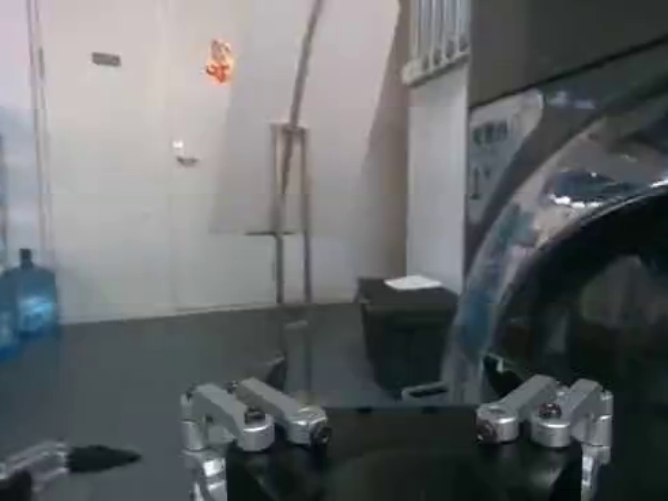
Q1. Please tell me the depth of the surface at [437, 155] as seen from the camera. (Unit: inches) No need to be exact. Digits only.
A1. 80

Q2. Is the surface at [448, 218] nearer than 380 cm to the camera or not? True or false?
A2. true

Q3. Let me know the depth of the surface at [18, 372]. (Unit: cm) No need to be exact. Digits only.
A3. 216

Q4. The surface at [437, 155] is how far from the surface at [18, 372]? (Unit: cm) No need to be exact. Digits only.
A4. 220

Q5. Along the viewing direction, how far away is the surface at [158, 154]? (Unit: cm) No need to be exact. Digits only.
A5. 298

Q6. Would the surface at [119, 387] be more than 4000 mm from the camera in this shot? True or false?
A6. false

